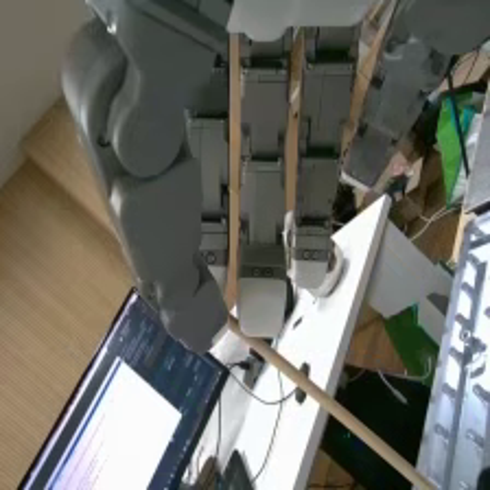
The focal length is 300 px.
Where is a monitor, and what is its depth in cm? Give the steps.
Location: (136, 416)
Endpoints: (77, 389), (191, 454)
Apparent size = √((191 − 77)² + (454 − 389)²) = 131 px
Real size ≈ 31.9 cm
Depth = focal length × real size / apparent size = 300 × 31.9 / 131 = 73.1 cm
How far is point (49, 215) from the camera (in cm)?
236.6
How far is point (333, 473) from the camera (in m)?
1.410
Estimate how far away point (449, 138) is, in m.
1.506
